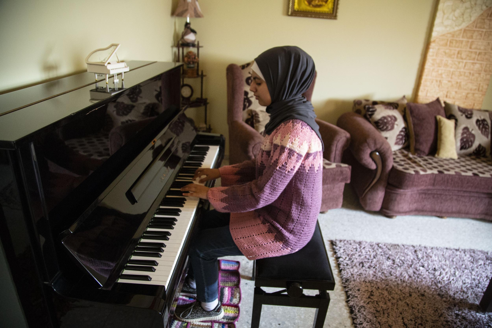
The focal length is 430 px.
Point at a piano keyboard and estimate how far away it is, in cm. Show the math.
Location: (167, 226)
Opposite edges: (140, 283), (207, 146)
Apparent span = √((207 − 140)² + (283 − 146)²) = 153 px
Physical span ≈ 69.8 cm
Depth = focal length × physical span ÷ apparent span = 430 × 69.8 ÷ 153 = 196.2 cm
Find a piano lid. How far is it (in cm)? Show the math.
Location: (124, 214)
Opposite edges: (83, 266), (188, 120)
Apparent span = √((188 − 83)² + (266 − 120)²) = 180 px
Physical span ≈ 75.0 cm
Depth = focal length × physical span ÷ apparent span = 430 × 75.0 ÷ 180 = 179.2 cm
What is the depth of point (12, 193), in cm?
135.2
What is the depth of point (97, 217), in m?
1.66
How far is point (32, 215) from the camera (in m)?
1.39
